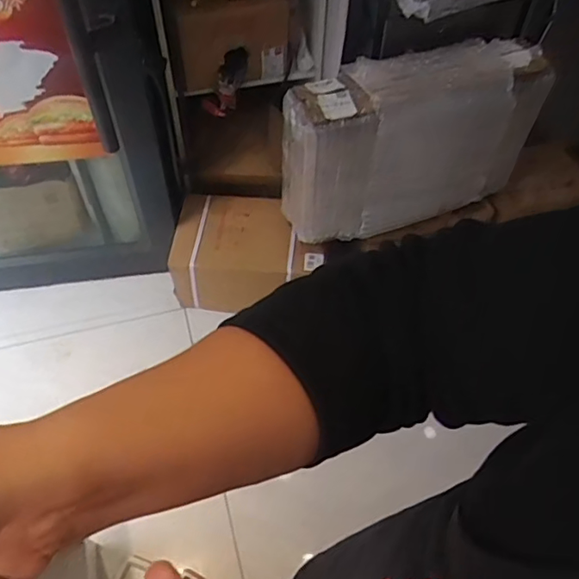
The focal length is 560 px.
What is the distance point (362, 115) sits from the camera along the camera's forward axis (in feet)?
3.893

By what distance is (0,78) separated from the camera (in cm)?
118.5

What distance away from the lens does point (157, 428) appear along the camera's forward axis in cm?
23.3

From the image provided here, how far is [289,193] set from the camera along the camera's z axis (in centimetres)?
148.9

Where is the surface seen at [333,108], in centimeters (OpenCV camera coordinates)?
(9.3, -38.9, 119.3)

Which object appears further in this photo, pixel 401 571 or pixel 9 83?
pixel 9 83

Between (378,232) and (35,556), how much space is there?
4.390 feet

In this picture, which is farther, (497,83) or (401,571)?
(497,83)

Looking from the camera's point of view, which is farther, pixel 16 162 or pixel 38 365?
pixel 38 365

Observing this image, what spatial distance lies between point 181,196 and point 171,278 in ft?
0.798

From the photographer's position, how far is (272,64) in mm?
1388

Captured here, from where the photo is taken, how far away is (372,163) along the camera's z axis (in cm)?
124.4

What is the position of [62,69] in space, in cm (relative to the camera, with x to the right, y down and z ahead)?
(-48.9, -47.4, 119.9)

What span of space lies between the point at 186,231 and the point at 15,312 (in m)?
0.560

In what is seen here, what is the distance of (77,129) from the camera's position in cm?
131.4

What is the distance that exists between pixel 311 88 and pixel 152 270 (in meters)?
0.754

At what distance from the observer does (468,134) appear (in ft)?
4.194

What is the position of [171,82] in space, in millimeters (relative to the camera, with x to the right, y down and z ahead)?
(-289, -509, 1368)

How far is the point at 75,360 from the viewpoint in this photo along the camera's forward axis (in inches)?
61.49

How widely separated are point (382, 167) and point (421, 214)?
26.6 centimetres

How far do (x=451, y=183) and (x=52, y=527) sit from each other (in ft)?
4.412

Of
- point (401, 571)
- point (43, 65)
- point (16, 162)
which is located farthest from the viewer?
point (16, 162)

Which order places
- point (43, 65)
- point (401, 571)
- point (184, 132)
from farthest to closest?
point (184, 132) > point (43, 65) > point (401, 571)
